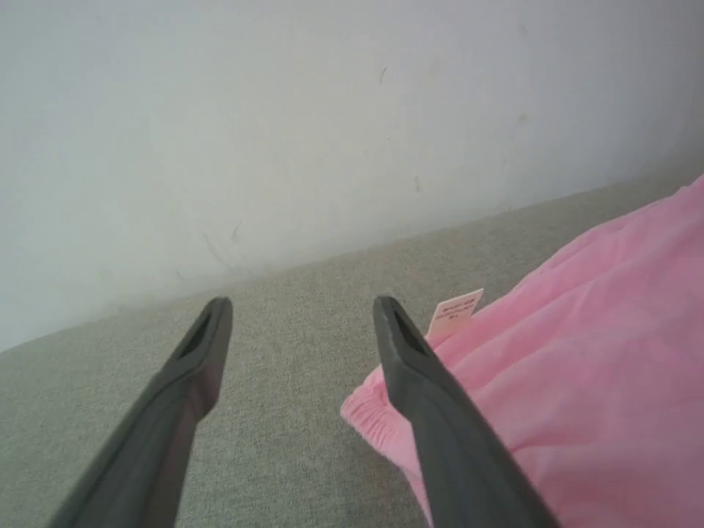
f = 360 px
### Now find how far the pale wall at pixel (213, 133) is from the surface at (75, 403). [cm]
25.9 cm

### Now find how far the surface at (401, 29) is from the surface at (290, 78). [cm]
11.0 cm

### Now find how far the surface at (402, 199) is from the surface at (302, 238). [cm]
13.2 cm

### Now find how far the surface at (166, 27) is from the surface at (121, 34). [cm]
3.8 cm

### Relative to the camera, is the pale wall at pixel (213, 133) nearer than the surface at (121, 34)?
No

### What's the depth of the surface at (302, 238) in this frame, in cm?
44.4 cm

